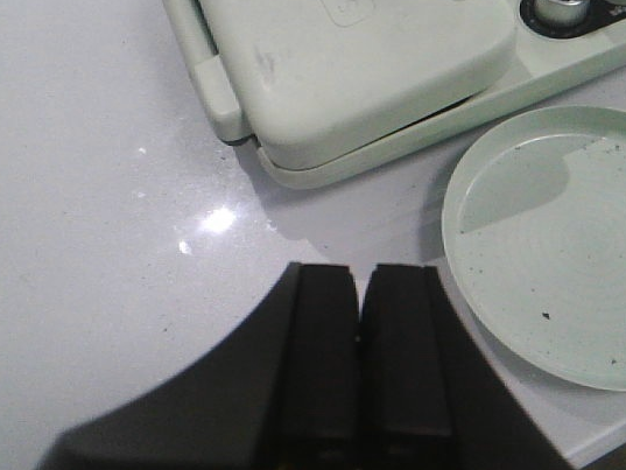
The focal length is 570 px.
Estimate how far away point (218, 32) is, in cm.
35.4
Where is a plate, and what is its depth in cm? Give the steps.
Location: (589, 222)
Opposite edges: (589, 106), (589, 385)
Apparent size = 385 - 106 = 279 px
Actual size ~ 18.2 cm
Distance = focal length * actual size / apparent size = 570 * 18.2 / 279 = 37.2 cm
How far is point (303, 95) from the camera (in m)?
0.32
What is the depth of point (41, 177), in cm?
41.8
